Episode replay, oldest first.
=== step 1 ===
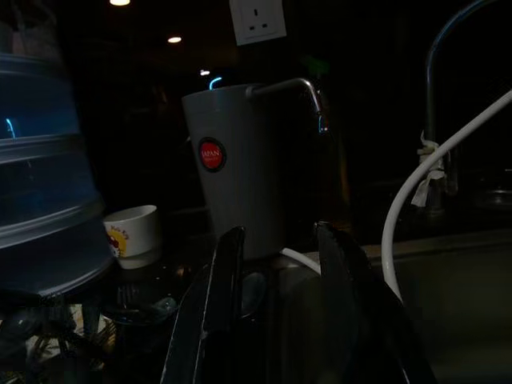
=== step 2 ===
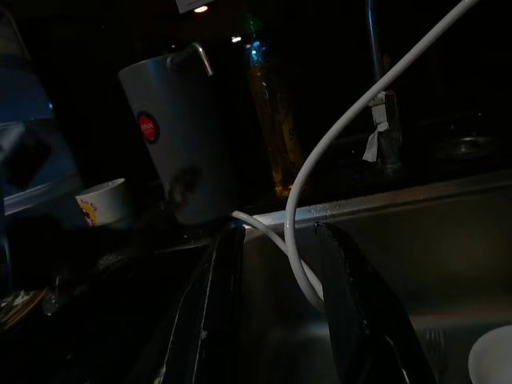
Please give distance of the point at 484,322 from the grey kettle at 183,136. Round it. Straight line: 48 cm.
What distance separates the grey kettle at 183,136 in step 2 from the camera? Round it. 45 cm, roughly.
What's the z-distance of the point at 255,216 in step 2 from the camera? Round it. 50 cm.
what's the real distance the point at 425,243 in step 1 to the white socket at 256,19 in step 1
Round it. Looks like 43 cm.
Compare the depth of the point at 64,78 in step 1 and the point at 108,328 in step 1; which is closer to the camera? The point at 108,328 in step 1, by the look of it.
